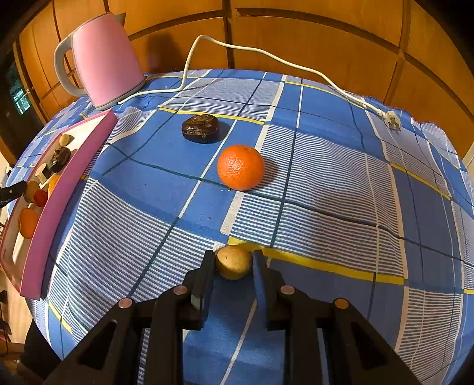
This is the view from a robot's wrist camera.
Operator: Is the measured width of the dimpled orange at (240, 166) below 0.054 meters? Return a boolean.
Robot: True
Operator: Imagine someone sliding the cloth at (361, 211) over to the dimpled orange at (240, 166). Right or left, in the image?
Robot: left
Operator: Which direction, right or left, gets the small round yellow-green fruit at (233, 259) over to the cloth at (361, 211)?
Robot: right
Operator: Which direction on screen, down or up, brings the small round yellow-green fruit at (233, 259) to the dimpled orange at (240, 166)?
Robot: up
